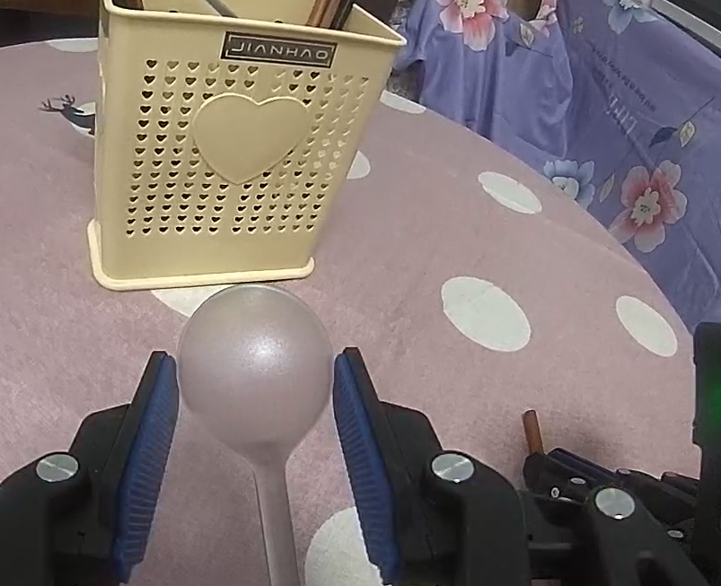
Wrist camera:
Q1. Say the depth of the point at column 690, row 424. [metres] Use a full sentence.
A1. The camera sees the point at column 690, row 424 at a depth of 0.355 m.

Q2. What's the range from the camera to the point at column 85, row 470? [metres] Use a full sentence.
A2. From the viewpoint of this photo, the point at column 85, row 470 is 0.073 m away.

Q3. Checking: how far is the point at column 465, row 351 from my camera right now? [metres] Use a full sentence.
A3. From the viewpoint of this photo, the point at column 465, row 351 is 0.334 m away.

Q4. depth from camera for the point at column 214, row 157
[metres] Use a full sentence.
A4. The range from the camera to the point at column 214, row 157 is 0.242 m.

